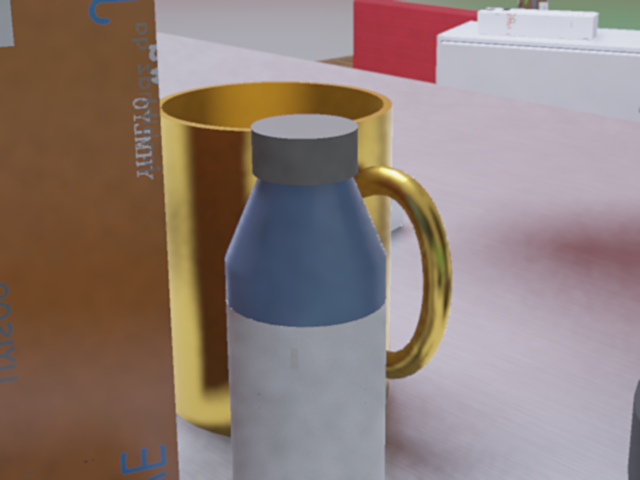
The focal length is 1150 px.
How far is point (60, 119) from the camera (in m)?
0.306
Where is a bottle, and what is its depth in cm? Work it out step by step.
Pixel: (306, 310)
Edges: (227, 296), (385, 296)
Size in pixels = 385 − 227 = 158 px
Real size ≈ 4.5 cm
Distance from the camera = focal length × real size ÷ size in pixels = 1150 × 4.5 ÷ 158 = 32.8 cm
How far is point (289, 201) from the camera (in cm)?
31.3
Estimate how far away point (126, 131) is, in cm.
31.5
